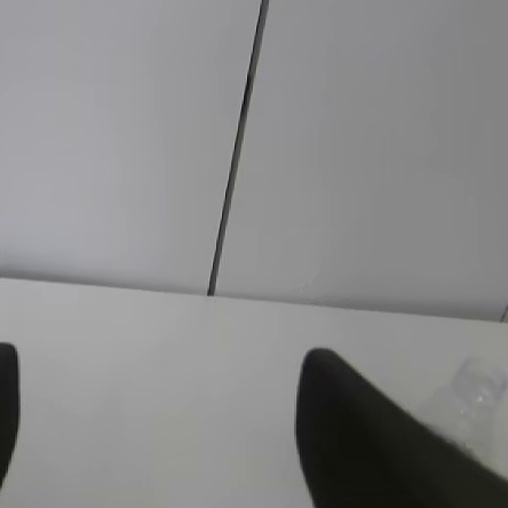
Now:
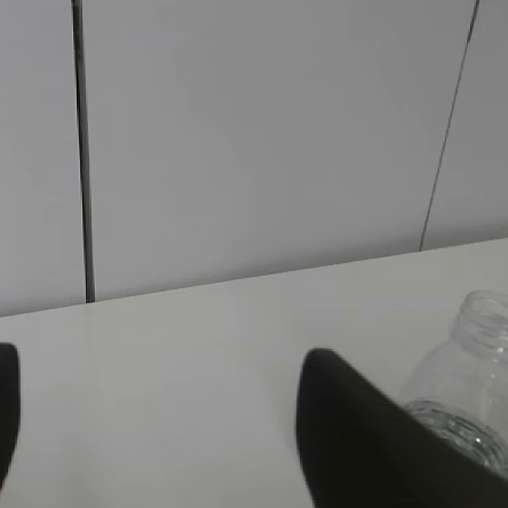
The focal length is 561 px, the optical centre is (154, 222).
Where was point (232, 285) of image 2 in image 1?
[324, 309]
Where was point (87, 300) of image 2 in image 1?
[208, 293]
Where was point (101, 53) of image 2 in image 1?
[260, 119]
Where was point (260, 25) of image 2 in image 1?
[390, 115]
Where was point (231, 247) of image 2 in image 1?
[330, 279]
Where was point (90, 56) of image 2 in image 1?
[252, 120]
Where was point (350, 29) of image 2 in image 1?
[470, 128]
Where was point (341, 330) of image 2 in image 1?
[404, 366]
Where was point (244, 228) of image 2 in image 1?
[344, 266]
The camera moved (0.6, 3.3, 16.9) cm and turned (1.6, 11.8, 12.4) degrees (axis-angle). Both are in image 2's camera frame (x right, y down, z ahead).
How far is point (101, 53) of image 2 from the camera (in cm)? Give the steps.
Match in image 1: (260, 119)
Lens distortion: small
With the camera's turn undone = (260, 119) rotated by (-1.6, -11.8, -12.4) degrees = (122, 129)
Disparity in y = 129 - 53 = 76 px
Pixels from centre = 129 - 222 = -93 px
Depth = (focal length * move down - pixels from centre * move ahead) / disparity = (561 * 3.3 - (-93) * 16.9) / 76 = (1851.3 - (-1571.7)) / 76 = 3423 / 76 = 45.0 cm
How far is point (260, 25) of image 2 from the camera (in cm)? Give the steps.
Match in image 1: (390, 115)
Lens distortion: small
With the camera's turn undone = (390, 115) rotated by (-1.6, -11.8, -12.4) degrees = (239, 104)
Disparity in y = 104 - 25 = 79 px
Pixels from centre = 104 - 222 = -118 px
Depth = (focal length * move down - pixels from centre * move ahead) / disparity = (561 * 3.3 - (-118) * 16.9) / 79 = (1851.3 - (-1994.2)) / 79 = 3845.5 / 79 = 48.7 cm
